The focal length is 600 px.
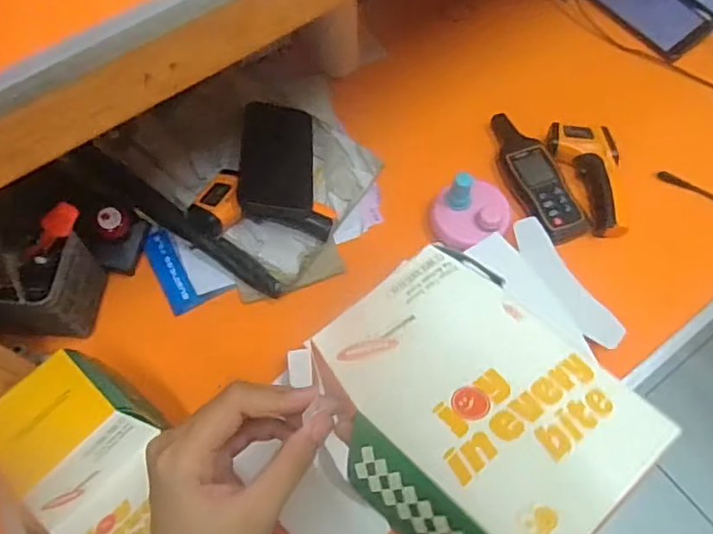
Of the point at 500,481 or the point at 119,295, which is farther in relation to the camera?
the point at 119,295

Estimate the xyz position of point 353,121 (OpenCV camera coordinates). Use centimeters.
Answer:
(-0.3, -20.2, 83.7)

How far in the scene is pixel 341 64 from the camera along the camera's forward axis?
80.8cm

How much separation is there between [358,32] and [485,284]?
1.887 feet

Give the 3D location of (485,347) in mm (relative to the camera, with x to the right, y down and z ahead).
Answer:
(63, 39, 290)

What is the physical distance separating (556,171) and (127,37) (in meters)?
0.52

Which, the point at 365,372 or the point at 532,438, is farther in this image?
the point at 365,372

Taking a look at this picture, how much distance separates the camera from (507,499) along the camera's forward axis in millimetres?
235

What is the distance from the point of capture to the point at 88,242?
2.207 ft

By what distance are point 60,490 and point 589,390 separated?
0.40m

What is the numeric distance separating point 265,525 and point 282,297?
39.4 cm

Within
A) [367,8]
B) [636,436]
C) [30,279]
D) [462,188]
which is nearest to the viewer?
[636,436]

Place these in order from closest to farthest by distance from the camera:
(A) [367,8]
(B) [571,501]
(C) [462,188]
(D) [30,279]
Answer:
1. (B) [571,501]
2. (D) [30,279]
3. (C) [462,188]
4. (A) [367,8]

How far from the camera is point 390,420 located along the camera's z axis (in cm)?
27.0

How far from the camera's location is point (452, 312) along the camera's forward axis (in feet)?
1.00

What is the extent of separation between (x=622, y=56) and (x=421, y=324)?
729mm

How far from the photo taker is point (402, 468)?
0.26 metres

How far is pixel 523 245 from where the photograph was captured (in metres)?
0.66

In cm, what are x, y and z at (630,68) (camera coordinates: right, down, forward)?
(39.1, -28.4, 85.6)

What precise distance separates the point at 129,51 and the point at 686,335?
598 mm

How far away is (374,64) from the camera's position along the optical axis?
82.5cm

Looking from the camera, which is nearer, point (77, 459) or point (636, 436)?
point (636, 436)

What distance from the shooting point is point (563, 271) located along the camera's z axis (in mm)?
636
